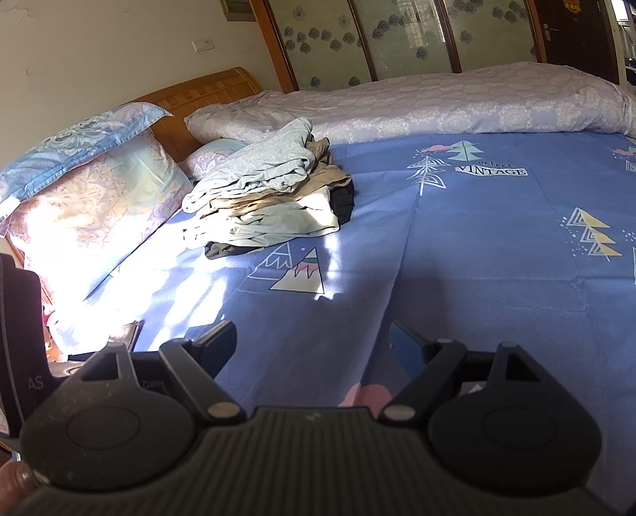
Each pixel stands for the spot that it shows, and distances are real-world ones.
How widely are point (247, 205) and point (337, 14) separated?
6.870ft

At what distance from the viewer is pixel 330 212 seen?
1.596ft

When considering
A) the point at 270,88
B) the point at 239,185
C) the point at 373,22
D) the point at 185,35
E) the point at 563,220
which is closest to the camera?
the point at 563,220

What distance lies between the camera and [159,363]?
3.13 inches

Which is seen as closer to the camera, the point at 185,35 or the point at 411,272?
the point at 411,272

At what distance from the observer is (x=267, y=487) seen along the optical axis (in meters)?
0.037

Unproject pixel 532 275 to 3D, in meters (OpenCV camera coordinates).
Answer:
(0.279, 0.024, 0.298)

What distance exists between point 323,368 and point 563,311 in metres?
0.282

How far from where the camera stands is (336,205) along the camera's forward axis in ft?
1.687

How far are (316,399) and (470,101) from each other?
2.969ft

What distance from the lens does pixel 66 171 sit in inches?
22.68

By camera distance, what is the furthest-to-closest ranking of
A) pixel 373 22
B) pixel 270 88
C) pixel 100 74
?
pixel 270 88 → pixel 373 22 → pixel 100 74

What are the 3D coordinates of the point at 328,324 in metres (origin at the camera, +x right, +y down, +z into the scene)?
(0.021, 0.082, 0.349)

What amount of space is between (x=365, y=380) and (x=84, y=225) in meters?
0.764

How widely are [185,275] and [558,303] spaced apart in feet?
1.993

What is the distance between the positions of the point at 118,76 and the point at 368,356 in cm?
154.6

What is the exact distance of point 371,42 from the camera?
5.806 ft

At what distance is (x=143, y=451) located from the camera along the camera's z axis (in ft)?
0.131

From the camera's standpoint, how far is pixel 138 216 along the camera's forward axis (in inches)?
29.93

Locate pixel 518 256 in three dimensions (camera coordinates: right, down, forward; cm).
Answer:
(28.1, 0.1, 33.2)

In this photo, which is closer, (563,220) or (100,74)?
(563,220)

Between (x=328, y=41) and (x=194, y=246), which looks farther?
(x=328, y=41)

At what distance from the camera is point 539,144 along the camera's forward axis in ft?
1.865
